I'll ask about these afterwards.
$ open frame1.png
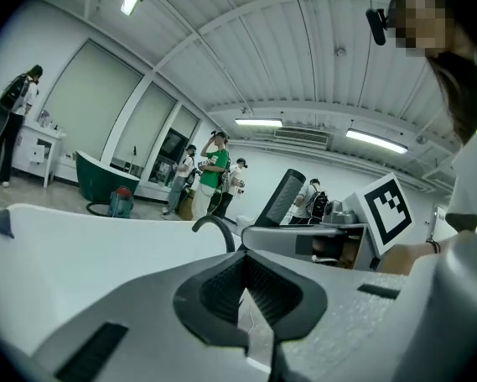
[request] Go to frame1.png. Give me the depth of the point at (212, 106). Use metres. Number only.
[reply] 3.09
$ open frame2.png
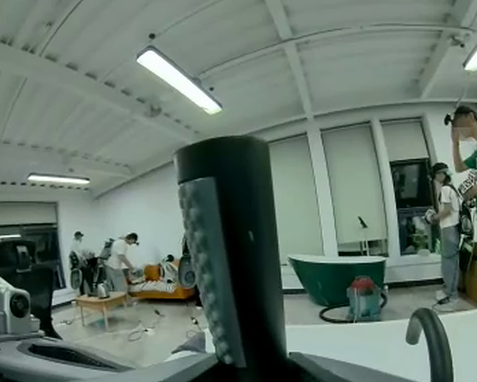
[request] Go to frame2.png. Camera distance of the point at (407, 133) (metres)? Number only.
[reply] 2.77
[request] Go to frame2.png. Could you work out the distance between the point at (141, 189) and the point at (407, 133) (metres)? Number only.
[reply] 5.24
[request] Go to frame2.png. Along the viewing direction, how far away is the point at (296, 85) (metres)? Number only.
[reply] 2.78
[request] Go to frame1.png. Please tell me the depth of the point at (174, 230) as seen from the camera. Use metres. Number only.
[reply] 0.94
